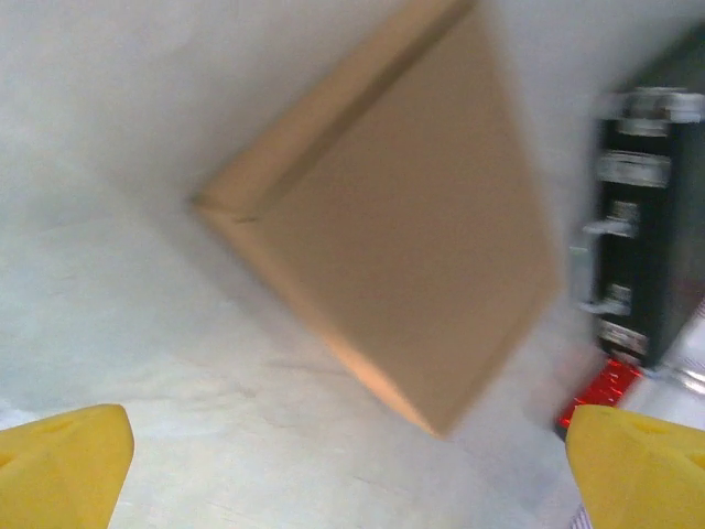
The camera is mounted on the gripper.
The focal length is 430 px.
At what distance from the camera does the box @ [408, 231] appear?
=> Maybe 19.1 cm.
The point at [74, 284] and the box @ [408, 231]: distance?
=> approx 13.3 cm
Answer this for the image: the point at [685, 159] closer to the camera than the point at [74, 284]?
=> No.
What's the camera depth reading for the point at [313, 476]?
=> Looks like 26.9 cm.
